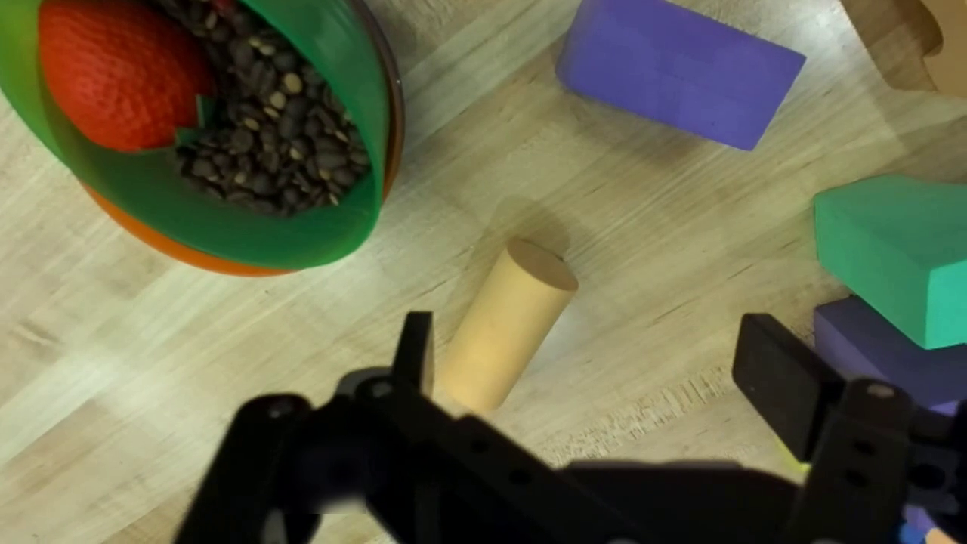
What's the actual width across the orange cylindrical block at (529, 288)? 0.036 m
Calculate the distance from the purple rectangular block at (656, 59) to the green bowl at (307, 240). 0.145 m
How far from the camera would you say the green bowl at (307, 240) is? 0.216 m
